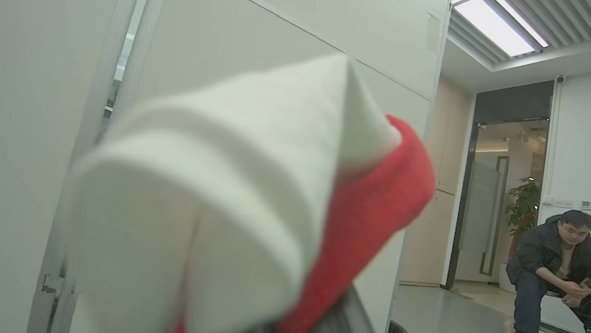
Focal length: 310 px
Q1. Report the depth value at pixel <385, 44>. Measure in m. No need to be exact.
A1. 1.1 m

Q2. Work out whether pixel <424, 264> or pixel <5, 87> is the more distant one.
A2. pixel <424, 264>

Q3. What depth does the camera see pixel <572, 95> at in m? No need to be exact.
A3. 3.5 m

Q4. Give the depth of pixel <474, 187> relative to the camera. Measure in m. No need to be exact.
A4. 4.2 m

Q5. Which is closer to the camera if you compare pixel <2, 114> and pixel <488, 250>?
A5. pixel <2, 114>

Q6. how far pixel <5, 87> from pixel <572, 95>
Measure in m. No need to be exact.
A6. 4.8 m

Q7. For the log: distance between pixel <488, 250> and pixel <385, 44> in m? No need to be exact.
A7. 4.4 m

